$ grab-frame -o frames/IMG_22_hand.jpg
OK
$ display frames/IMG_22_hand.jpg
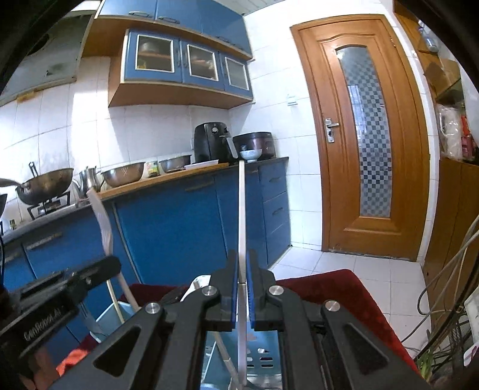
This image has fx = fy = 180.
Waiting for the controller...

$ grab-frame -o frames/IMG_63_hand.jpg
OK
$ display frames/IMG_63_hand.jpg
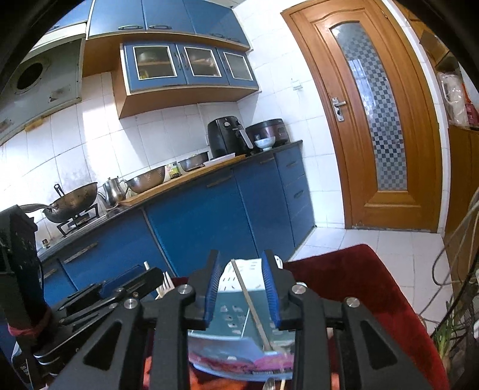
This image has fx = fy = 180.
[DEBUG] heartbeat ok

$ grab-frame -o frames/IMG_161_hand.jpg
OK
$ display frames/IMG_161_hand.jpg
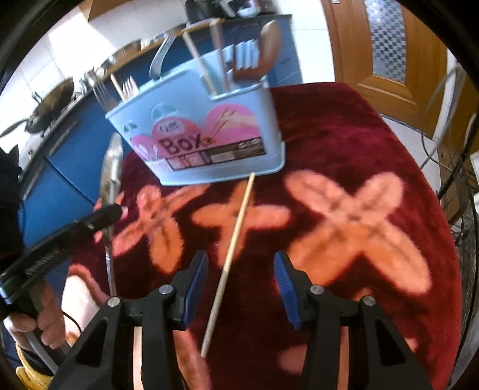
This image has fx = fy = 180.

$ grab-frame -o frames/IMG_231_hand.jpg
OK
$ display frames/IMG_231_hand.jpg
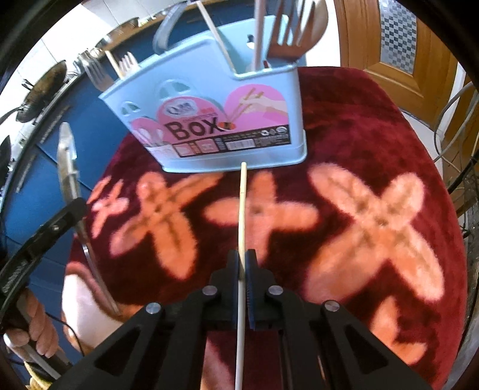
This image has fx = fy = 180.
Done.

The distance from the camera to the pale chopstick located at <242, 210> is 14.3 centimeters.
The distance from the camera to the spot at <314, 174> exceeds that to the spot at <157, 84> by 6.1 centimeters.
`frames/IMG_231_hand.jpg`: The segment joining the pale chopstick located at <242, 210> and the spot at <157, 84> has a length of 12.4 centimeters.
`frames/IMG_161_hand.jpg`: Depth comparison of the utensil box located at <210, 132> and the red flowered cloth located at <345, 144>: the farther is the red flowered cloth.
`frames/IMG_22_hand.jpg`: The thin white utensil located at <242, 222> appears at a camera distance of 13.9 centimeters.
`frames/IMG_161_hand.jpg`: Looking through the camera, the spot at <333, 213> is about 15.5 centimeters away.
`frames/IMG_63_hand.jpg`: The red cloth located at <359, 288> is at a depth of 26.8 centimeters.
